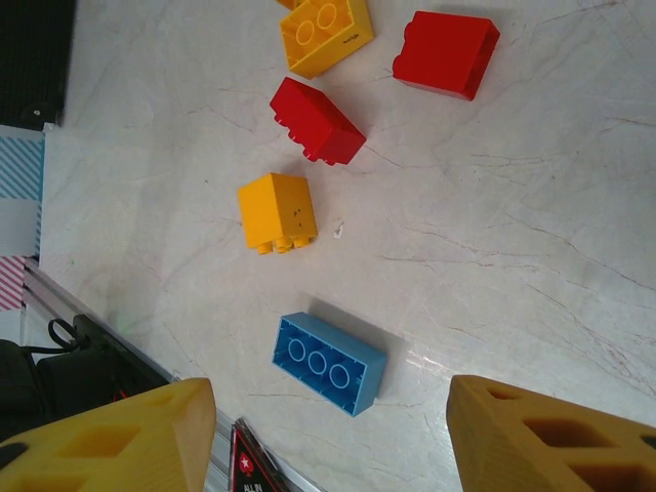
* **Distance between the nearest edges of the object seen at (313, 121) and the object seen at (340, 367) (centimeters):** 9.0 cm
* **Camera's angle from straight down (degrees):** 38 degrees
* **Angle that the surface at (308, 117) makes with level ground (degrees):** 2 degrees
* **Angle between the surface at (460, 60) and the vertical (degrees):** 89 degrees
